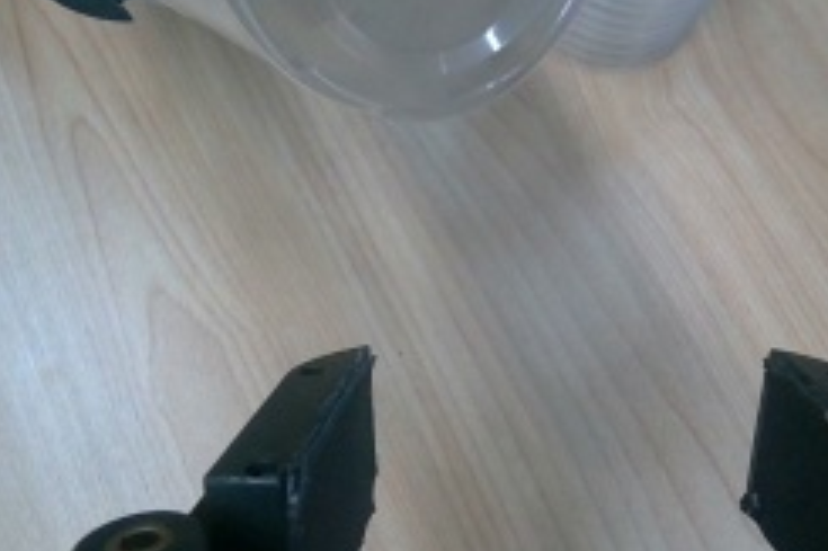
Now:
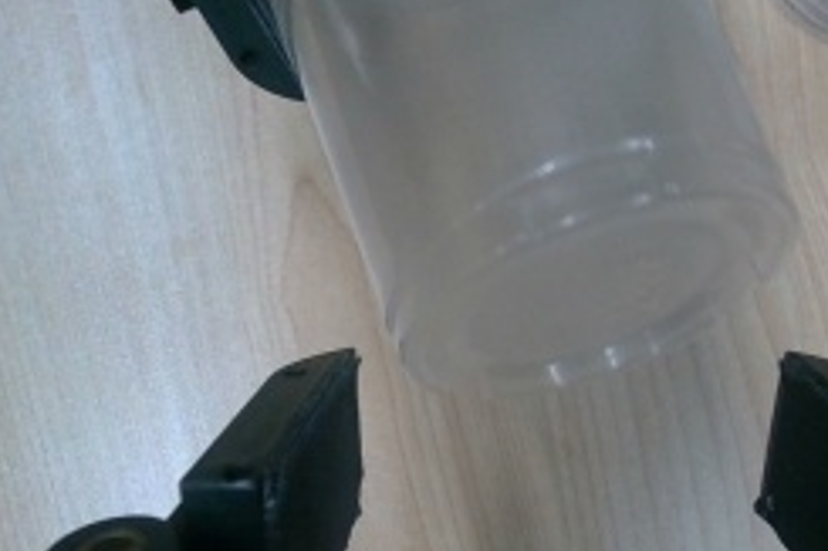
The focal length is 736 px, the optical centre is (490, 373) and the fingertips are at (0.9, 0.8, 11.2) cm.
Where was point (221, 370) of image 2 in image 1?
[107, 481]
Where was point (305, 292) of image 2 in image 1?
[175, 391]
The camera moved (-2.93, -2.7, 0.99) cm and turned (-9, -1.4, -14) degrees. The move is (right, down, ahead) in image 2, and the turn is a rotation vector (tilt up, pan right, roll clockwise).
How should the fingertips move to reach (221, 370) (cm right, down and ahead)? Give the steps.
Same point in image 1: (107, 481)
Lens distortion: small
Without the rotation = (107, 481) rotated by (9, 1.4, 14) degrees = (129, 273)
Disparity in y = 273 - 370 = -97 px
Pixels from centre = 273 - 373 = -100 px
Depth = (focal length * move down - pixels from centre * move ahead) / disparity = (736 * (-2.7) - (-100) * 0.99) / (-97) = (-1987.2 - (-99)) / (-97) = -1888.2 / (-97) = 19.5 cm
Right of the camera = (x - centre x) * depth / focal length = (221 - 490) * 19.5 / 736 = -7.1 cm
Down from the camera = (y - centre y) * depth / focal length = (370 - 373) * 19.5 / 736 = -0.1 cm
From the fingertips = (right, down, depth) - fingertips = (-7.1, -0.1, 19.5) - (0.9, 0.8, 11.2) = (-8.0, -0.9, 8.3) cm
Would the fingertips close on that exact spot? no
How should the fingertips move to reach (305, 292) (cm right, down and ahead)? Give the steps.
Same point in image 1: (175, 391)
Lens distortion: small
Without the rotation = (175, 391) rotated by (9, 1.4, 14) degrees = (210, 201)
Disparity in x = 210 - 305 = -95 px
Pixels from centre = 210 - 490 = -280 px
Depth = (focal length * move right - pixels from centre * move ahead) / disparity = (736 * (-2.93) - (-280) * 0.99) / (-95) = (-2156.48 - (-277.2)) / (-95) = -1879.28 / (-95) = 19.8 cm
Right of the camera = (x - centre x) * depth / focal length = (305 - 490) * 19.8 / 736 = -5.0 cm
Down from the camera = (y - centre y) * depth / focal length = (292 - 373) * 19.8 / 736 = -2.2 cm
From the fingertips = (right, down, depth) - fingertips = (-5.0, -2.2, 19.8) - (0.9, 0.8, 11.2) = (-5.9, -3.0, 8.6) cm
Would the fingertips close on that exact spot? no
